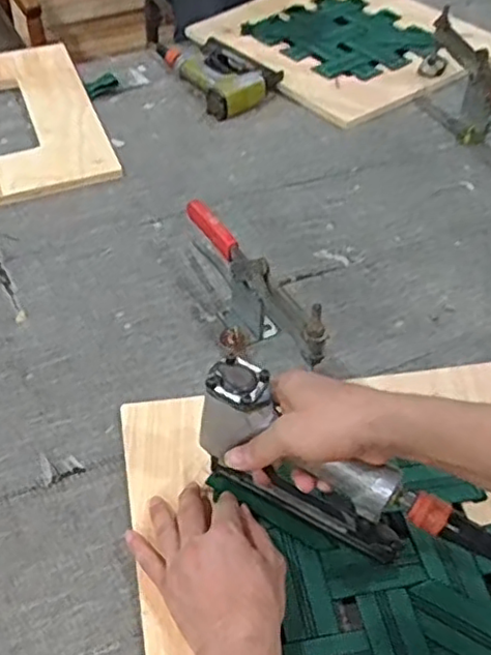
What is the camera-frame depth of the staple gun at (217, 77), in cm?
110.9
